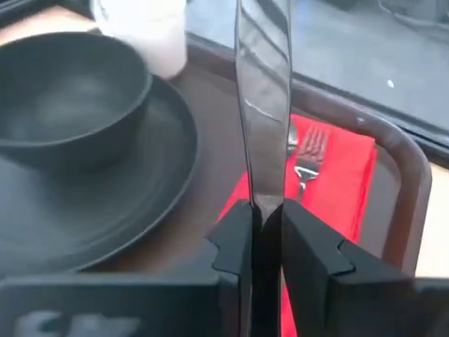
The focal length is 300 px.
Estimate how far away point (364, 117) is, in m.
0.357
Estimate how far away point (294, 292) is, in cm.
8.6
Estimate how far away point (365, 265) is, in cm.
6.3
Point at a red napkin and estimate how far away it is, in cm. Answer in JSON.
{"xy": [335, 197], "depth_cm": 28.8}
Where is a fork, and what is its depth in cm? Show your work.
Position in the image: (312, 149)
Edge pixels: (297, 160), (319, 167)
Size in pixels = sqrt((319 - 297)^2 + (167 - 160)^2) = 23 px
True size ≈ 2.4 cm
Distance from the camera = focal length * true size / size in pixels = 300 * 2.4 / 23 = 31.3 cm
